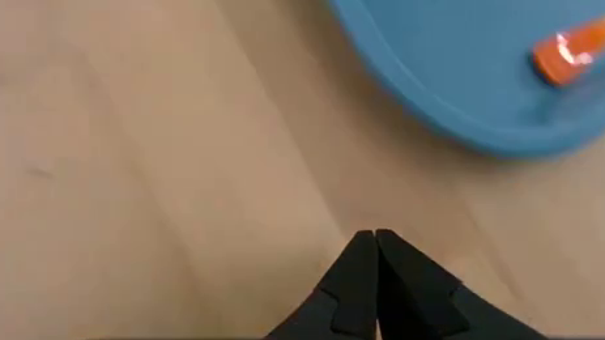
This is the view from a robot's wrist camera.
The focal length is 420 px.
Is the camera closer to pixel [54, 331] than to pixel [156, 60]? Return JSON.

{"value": true}

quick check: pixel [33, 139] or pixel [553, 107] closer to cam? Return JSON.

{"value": "pixel [33, 139]"}

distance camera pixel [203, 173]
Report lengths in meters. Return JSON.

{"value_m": 0.126}

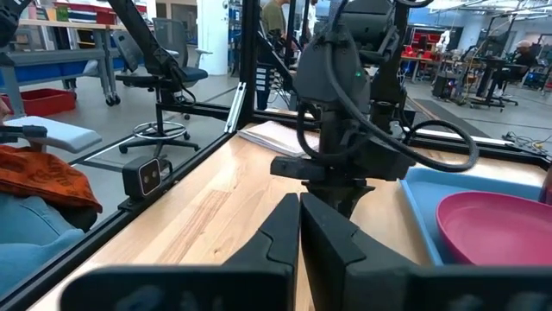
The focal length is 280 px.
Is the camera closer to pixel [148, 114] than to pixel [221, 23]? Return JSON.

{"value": true}

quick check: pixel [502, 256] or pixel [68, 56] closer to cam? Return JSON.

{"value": "pixel [502, 256]"}

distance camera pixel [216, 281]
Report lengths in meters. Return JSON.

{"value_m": 0.033}

